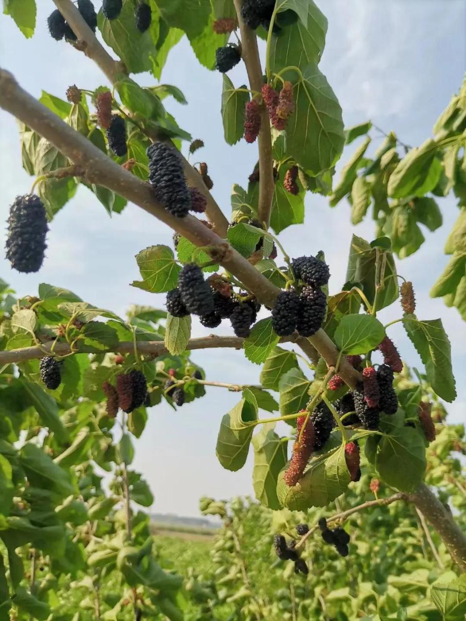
In this image, the depth of the green leaf at <315, 123> is roughly 339 mm.
Based on the photo, the length of the ripe dark mulberry at <26, 233> is estimated at 27 mm.
Looking at the red unripe mulberry at <300, 451> and the ripe dark mulberry at <26, 233>, the one further back is the red unripe mulberry.
The real-world length of the red unripe mulberry at <300, 451> comes to approximately 33 mm.
